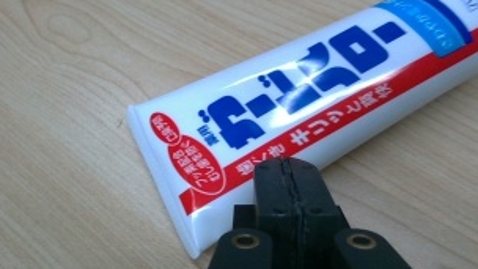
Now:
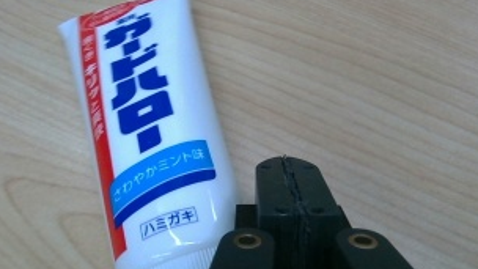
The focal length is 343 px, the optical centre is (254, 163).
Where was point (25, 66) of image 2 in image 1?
out of view
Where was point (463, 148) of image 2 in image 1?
out of view
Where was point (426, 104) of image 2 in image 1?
out of view
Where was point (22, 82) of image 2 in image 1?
[187, 9]
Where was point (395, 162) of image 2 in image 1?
out of view
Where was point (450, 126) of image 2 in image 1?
out of view
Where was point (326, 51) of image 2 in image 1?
hidden
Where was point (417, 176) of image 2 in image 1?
out of view
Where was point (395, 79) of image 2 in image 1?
out of view
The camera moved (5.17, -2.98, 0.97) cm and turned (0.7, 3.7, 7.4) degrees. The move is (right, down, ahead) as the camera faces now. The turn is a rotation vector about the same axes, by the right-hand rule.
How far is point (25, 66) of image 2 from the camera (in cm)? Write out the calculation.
Same point in image 1: out of view, so can't triangulate
Estimated depth ≈ 15.4 cm
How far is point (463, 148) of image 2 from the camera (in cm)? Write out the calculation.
Same point in image 1: out of view, so can't triangulate
Estimated depth ≈ 13.9 cm
